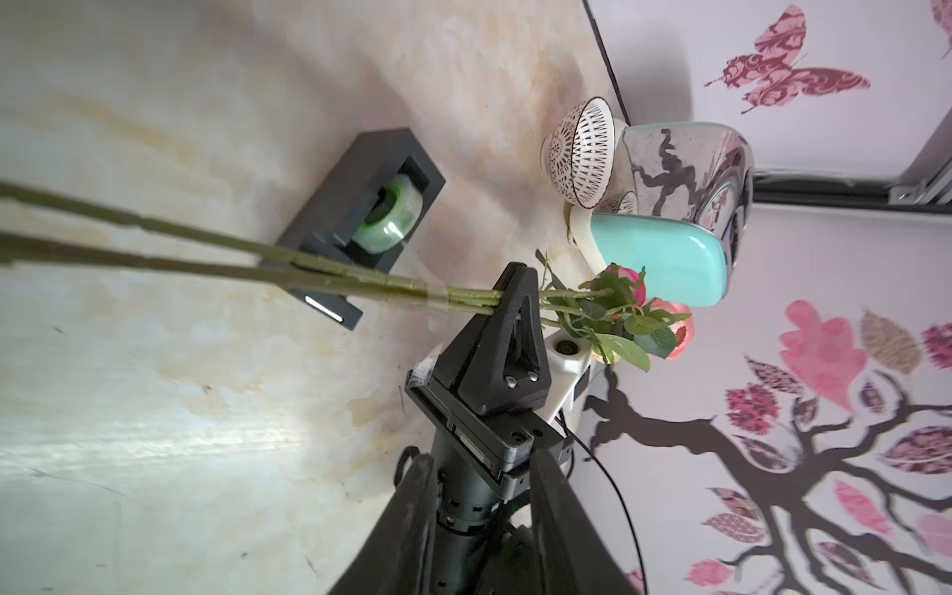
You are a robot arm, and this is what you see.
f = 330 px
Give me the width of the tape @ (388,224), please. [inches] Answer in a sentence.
In reality, the tape @ (388,224) is 1.0 in wide.
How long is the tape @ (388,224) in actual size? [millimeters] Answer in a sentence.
Taking its longest dimension, the tape @ (388,224) measures about 47 mm.
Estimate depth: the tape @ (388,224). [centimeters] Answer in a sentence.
The depth of the tape @ (388,224) is 19.6 cm.
